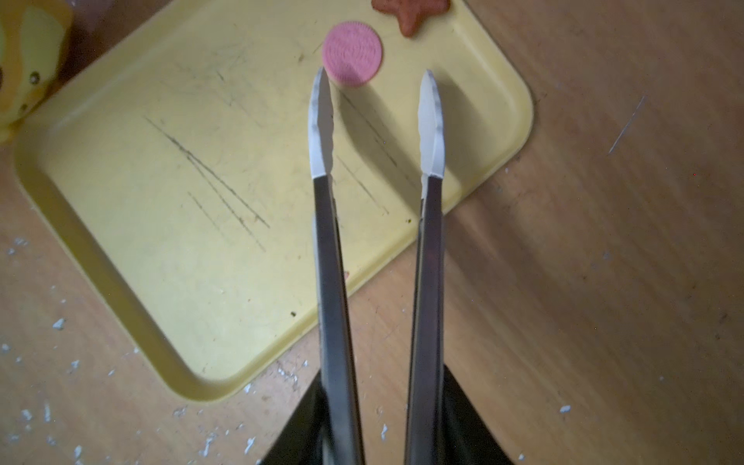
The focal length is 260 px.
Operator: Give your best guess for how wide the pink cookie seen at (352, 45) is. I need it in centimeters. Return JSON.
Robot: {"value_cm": 4.3}
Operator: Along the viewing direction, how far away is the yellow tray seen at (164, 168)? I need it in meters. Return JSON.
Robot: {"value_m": 0.183}
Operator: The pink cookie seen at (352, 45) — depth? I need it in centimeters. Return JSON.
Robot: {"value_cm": 18.6}
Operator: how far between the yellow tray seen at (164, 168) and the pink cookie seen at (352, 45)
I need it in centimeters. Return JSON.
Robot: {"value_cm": 15.7}
